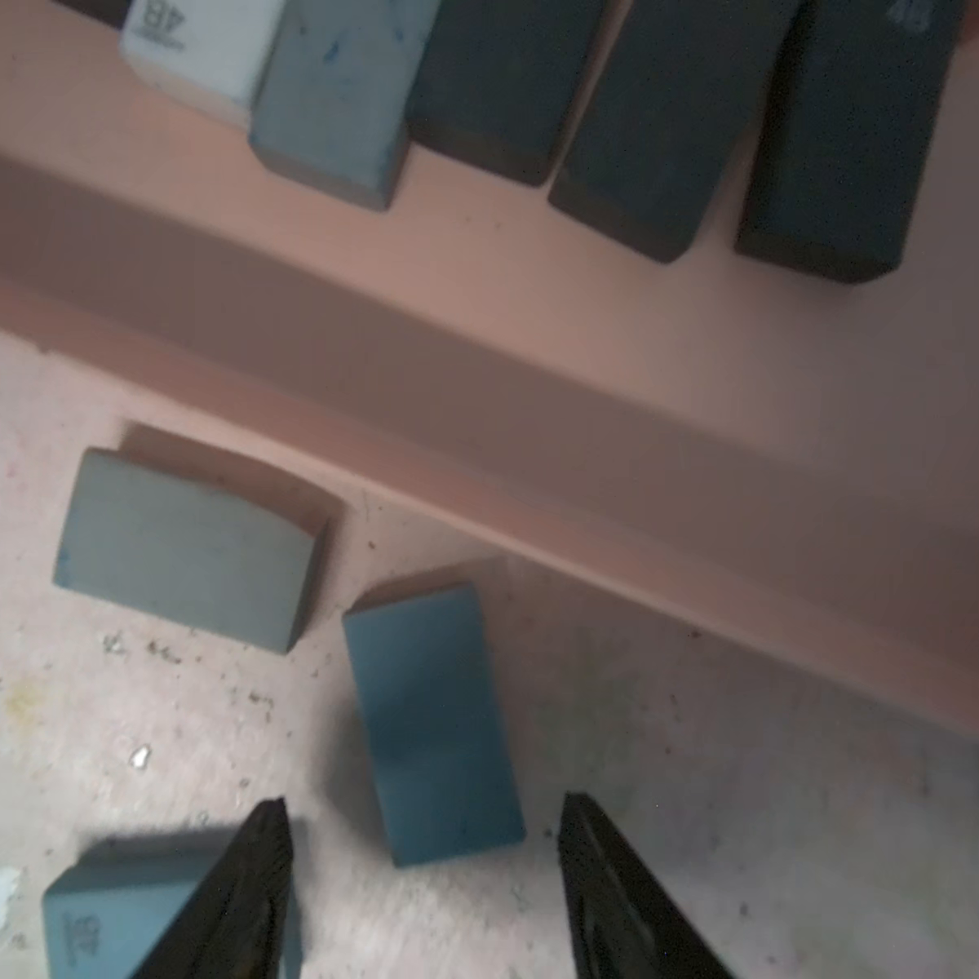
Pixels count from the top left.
(1) If a cloth is pulled across the picture starting from the left edge, which gets covered first: the dark grey rectangular rubber eraser @ (694, 52) or the blue eraser @ (417, 644)?
Options: the dark grey rectangular rubber eraser | the blue eraser
Solution: the blue eraser
(2) If this photo were flipped horizontally, which side would the shallow salmon-pink plastic storage box @ (879, 477) be on, right or left?
Options: left | right
Solution: left
(3) If this photo were flipped left-to-right, would the blue eraser @ (417, 644) be to the right or left of the dark grey rectangular rubber eraser @ (694, 52)?
Options: right | left
Solution: right
(4) The black eraser @ (869, 52) sits toward which compass direction, west or east, if this photo was taken with the camera level and looking north?
Options: east | west
Solution: east
(5) Should a rope on the shallow salmon-pink plastic storage box @ (879, 477) be pulled leftwards to centre it in the frame?
Options: no | yes
Solution: yes
